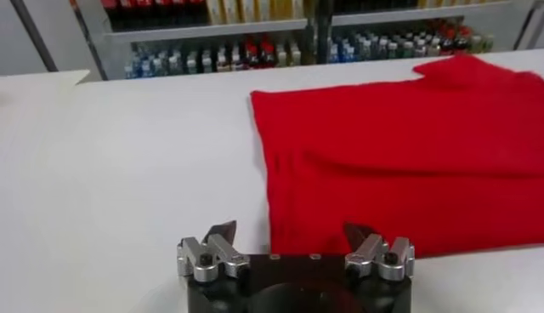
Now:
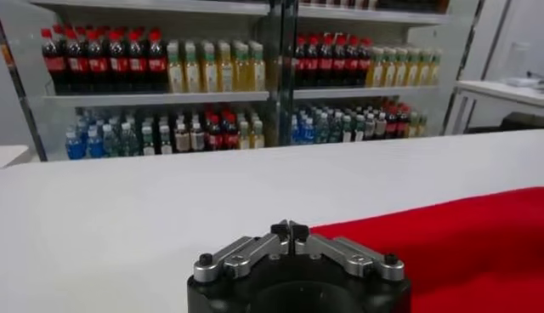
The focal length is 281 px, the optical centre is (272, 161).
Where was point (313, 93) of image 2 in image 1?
[355, 19]
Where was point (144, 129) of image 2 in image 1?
[189, 62]
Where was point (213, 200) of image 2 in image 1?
[225, 108]
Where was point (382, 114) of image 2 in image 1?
[436, 39]
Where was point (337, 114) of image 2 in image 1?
[382, 41]
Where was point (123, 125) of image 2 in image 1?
[171, 59]
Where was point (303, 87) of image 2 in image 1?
[344, 11]
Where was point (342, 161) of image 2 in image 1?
[350, 78]
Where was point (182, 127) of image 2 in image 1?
[223, 59]
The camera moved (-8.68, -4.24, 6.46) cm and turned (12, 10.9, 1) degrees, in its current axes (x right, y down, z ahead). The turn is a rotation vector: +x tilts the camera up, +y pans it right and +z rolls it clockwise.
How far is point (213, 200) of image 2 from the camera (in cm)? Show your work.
In image 1: (225, 108)
Lens distortion: small
Without the rotation = (225, 108) rotated by (-12, -10.9, -1) degrees = (168, 168)
Shift in x = 168 - 213 = -45 px
Pixels from centre = 168 - 272 = -104 px
Depth = (focal length * move right - pixels from centre * move ahead) / shift = (281 * (-8.68) - (-104) * 6.46) / (-45) = (-2439.08 - (-671.84)) / (-45) = -1767.24 / (-45) = 39.3 cm
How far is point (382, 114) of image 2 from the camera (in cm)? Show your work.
In image 1: (436, 39)
Lens distortion: small
Without the rotation = (436, 39) rotated by (-12, -10.9, -1) degrees = (362, 109)
Shift in x = 362 - 382 = -20 px
Pixels from centre = 362 - 272 = 90 px
Depth = (focal length * move right - pixels from centre * move ahead) / shift = (281 * (-8.68) - 90 * 6.46) / (-20) = (-2439.08 - 581.4) / (-20) = -3020.48 / (-20) = 151.0 cm
